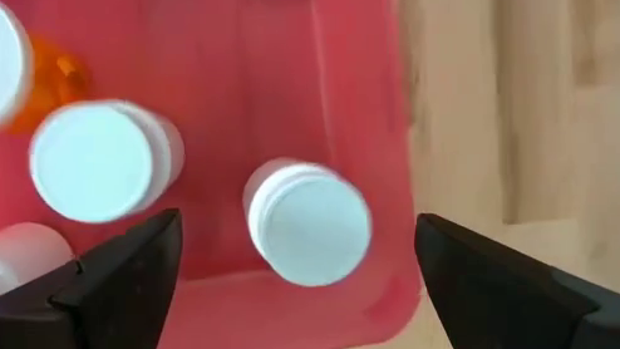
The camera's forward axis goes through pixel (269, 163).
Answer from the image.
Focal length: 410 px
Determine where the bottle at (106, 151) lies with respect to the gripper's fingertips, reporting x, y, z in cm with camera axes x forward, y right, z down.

(1.0, -5.8, -2.2)

